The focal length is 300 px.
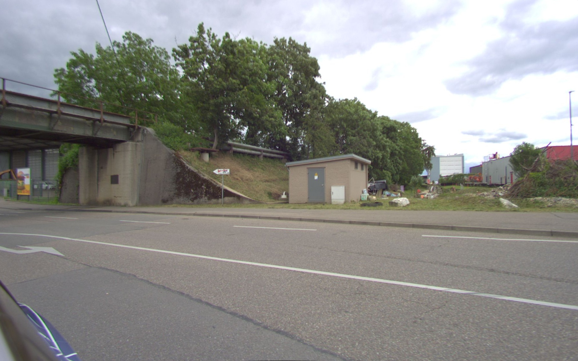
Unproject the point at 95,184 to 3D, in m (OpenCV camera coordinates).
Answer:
(-13.92, 0.38, 22.17)

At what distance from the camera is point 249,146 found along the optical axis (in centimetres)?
3222

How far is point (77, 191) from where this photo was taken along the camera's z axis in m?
24.2

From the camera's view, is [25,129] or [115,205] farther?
[115,205]

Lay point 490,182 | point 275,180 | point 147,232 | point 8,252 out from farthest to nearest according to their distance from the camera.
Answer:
point 490,182 → point 275,180 → point 147,232 → point 8,252

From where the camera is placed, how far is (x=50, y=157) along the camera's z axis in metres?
56.4

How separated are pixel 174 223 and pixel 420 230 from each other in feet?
32.2

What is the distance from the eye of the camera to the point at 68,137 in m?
18.0

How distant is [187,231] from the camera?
10.3m

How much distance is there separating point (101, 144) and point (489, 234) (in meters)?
24.8

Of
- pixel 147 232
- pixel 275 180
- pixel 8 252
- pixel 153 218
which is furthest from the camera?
pixel 275 180

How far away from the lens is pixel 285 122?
3813 centimetres

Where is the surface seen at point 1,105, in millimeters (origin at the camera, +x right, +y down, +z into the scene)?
(-13654, -3500, 14512)

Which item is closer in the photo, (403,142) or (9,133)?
(9,133)

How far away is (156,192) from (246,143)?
14015 millimetres

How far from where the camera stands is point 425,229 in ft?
27.5

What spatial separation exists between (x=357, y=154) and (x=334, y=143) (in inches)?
554

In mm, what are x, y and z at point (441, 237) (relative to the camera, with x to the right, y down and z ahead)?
(3870, 1399, 7397)

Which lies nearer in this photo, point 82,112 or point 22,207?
point 82,112

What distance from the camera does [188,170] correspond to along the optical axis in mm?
19813

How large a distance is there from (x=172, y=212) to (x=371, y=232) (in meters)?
12.4

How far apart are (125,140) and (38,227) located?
10035 millimetres

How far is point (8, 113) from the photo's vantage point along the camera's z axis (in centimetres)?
1553
